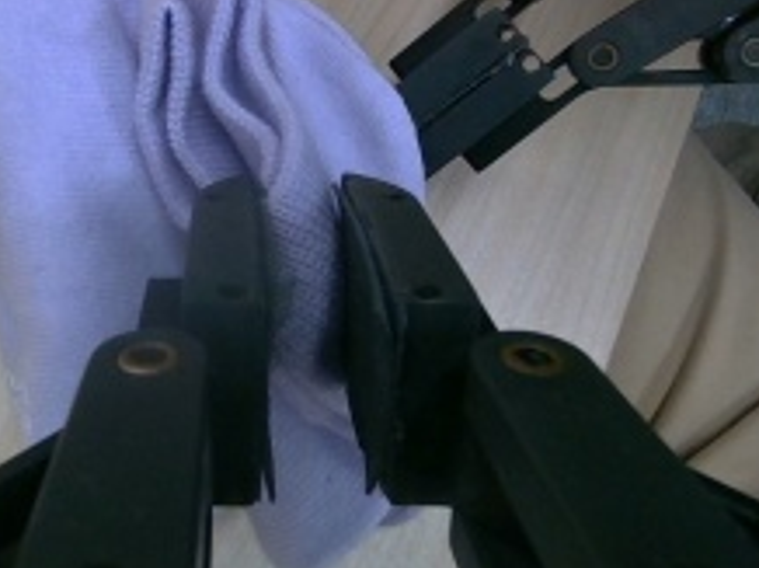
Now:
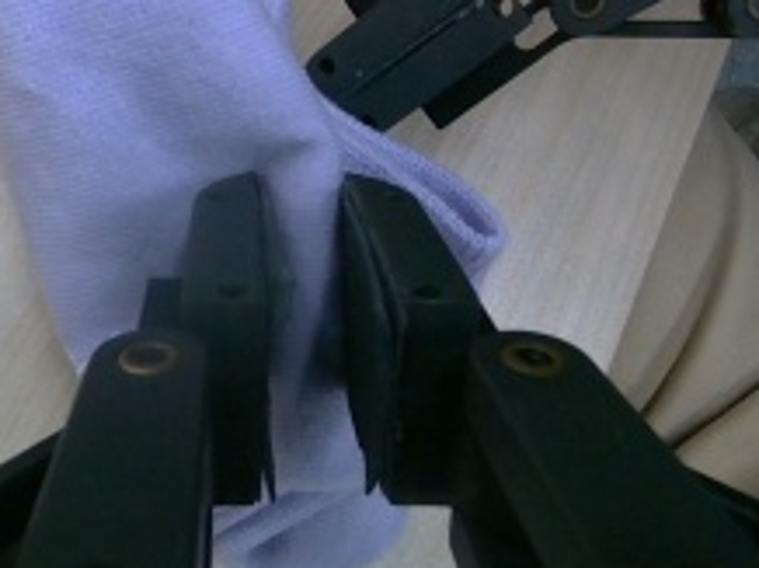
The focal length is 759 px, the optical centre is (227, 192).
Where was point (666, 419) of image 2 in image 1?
[665, 441]
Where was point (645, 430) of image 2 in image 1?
on the gripper
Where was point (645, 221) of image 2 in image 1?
[631, 245]
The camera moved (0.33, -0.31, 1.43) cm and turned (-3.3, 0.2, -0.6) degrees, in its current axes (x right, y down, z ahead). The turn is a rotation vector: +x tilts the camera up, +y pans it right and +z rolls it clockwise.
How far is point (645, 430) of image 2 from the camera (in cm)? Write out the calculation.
In image 1: it moves with the camera, so can't triangulate
Estimated depth ≈ 5.9 cm
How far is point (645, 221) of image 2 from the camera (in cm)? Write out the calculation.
In image 1: (631, 245)
Lens distortion: small
Corrected for the turn = (631, 245) rotated by (3.3, -0.2, 0.6) degrees = (626, 205)
Disparity in x = 626 − 645 = -19 px
Pixels from centre = 626 − 227 = 399 px
Depth = (focal length × move right − pixels from centre × move ahead) / disparity = (759 × 0.33 − 399 × 1.43) / (-19) = (250.47 − 570.57) / (-19) = -320.1 / (-19) = 16.8 cm
